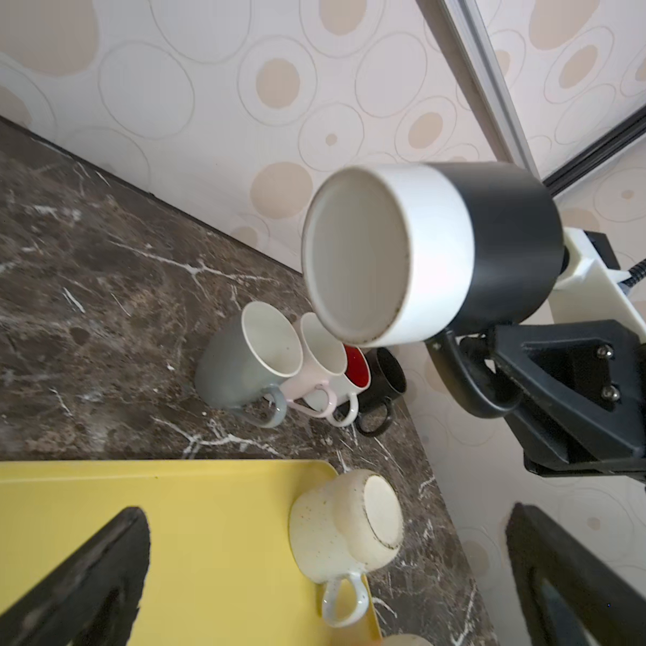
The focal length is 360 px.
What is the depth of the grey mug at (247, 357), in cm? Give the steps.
Real size ≈ 8.9 cm
Edge pixels: (209, 342), (291, 376)
Apparent size = √((291 − 209)² + (376 − 342)²) = 89 px
Distance from the camera = focal length × real size / apparent size = 360 × 8.9 / 89 = 36.0 cm
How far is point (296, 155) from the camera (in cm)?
56.0
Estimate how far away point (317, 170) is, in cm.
59.1
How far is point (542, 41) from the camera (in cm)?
51.8
